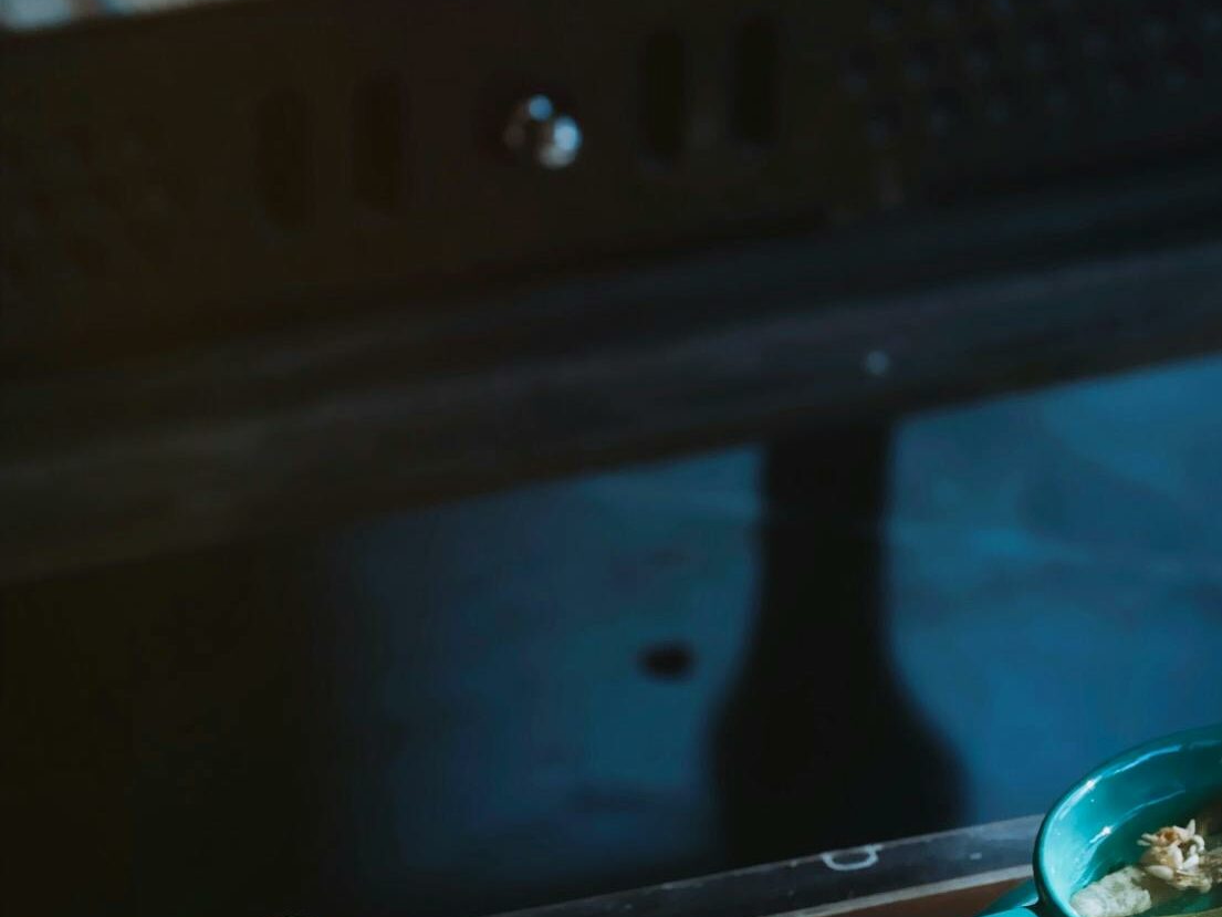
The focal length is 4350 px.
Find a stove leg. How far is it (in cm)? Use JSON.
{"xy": [826, 669], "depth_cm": 158.5}
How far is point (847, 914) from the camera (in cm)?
95.3
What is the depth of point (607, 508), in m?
1.692
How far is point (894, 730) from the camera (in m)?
1.546
